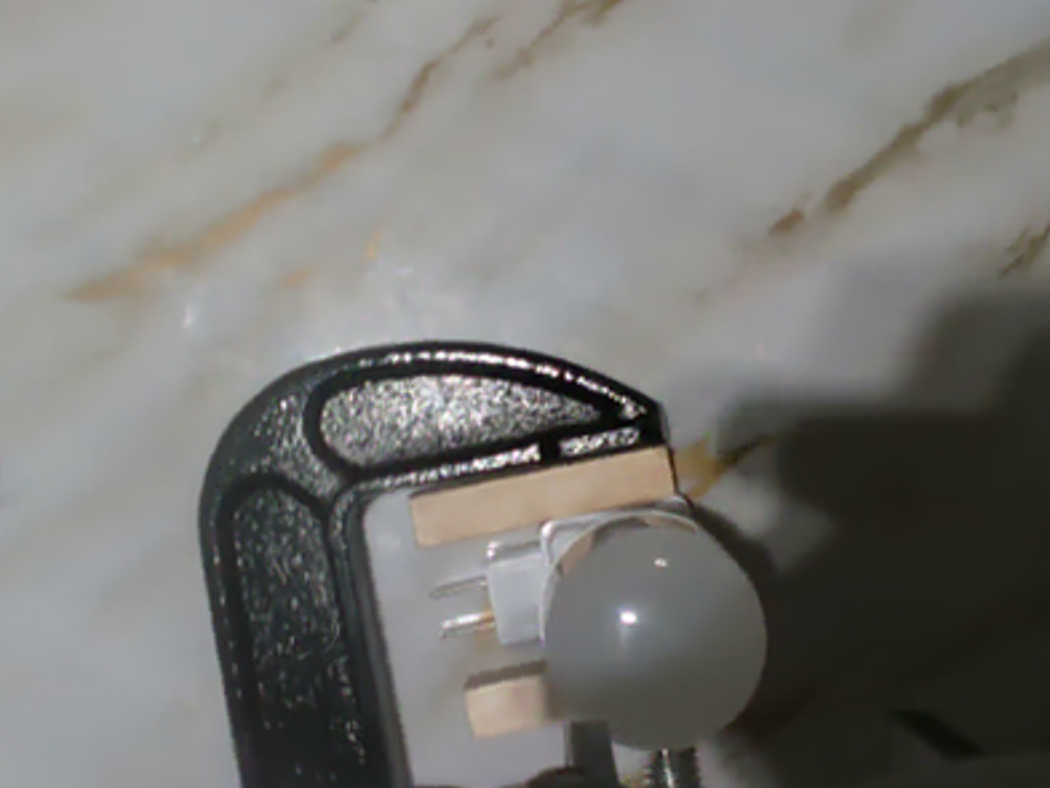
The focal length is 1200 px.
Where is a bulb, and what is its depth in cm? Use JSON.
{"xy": [658, 626], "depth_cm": 25.5}
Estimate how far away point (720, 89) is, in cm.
36.0
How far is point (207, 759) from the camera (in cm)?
36.7
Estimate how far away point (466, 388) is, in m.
0.348
